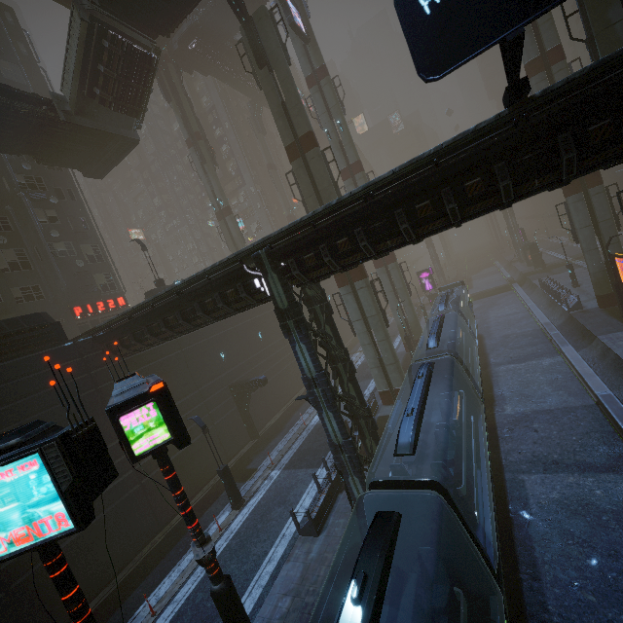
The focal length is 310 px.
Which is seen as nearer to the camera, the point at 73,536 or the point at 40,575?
the point at 40,575

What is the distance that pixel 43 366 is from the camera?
15.6 meters

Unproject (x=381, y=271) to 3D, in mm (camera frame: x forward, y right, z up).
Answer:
(30656, 6850, 3976)

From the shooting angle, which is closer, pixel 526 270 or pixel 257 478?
pixel 257 478

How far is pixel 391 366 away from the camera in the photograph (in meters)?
21.4

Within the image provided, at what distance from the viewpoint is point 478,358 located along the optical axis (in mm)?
20406

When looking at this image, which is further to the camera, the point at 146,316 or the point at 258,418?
the point at 258,418

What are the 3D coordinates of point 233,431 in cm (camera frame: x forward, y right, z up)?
(2455, -618, -947)

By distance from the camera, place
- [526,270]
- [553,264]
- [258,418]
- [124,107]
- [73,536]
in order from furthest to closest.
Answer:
1. [526,270]
2. [553,264]
3. [258,418]
4. [124,107]
5. [73,536]

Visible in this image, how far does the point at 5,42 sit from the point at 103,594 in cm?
4550

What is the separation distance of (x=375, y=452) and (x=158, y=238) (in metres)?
70.3

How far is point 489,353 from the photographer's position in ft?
88.2

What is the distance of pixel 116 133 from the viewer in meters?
23.2

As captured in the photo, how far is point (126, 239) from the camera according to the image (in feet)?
237

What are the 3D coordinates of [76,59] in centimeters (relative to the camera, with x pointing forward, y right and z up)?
(1950, -1472, 1575)

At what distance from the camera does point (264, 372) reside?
29328mm

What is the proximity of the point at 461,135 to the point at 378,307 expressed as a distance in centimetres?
1427

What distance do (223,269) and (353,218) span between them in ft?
21.6

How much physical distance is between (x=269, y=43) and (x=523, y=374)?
90.3 feet

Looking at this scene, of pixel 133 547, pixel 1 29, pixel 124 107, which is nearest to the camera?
pixel 133 547

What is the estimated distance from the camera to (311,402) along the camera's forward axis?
12.9m

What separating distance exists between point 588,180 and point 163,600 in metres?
35.4

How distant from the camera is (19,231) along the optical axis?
83.9 ft
